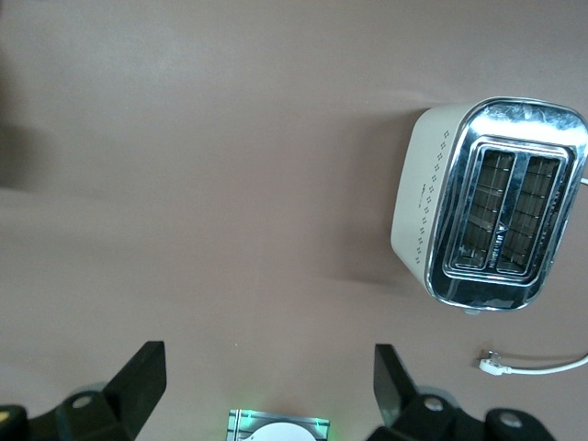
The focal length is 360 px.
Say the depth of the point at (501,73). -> 53.8 cm.
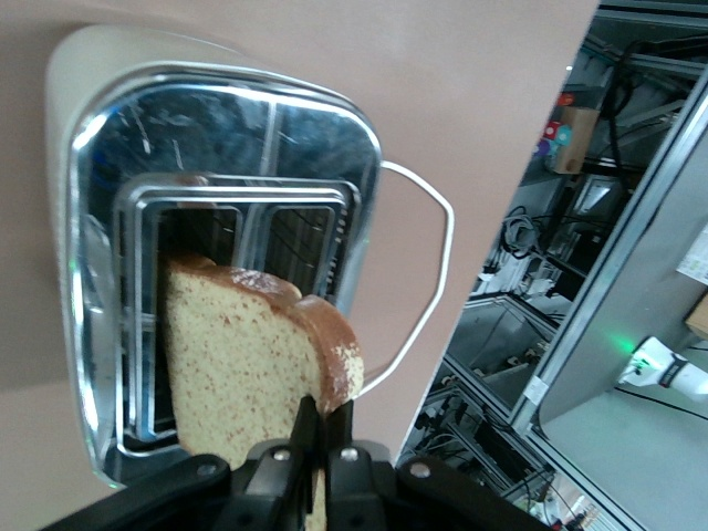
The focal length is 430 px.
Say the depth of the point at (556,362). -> 124.7 cm.
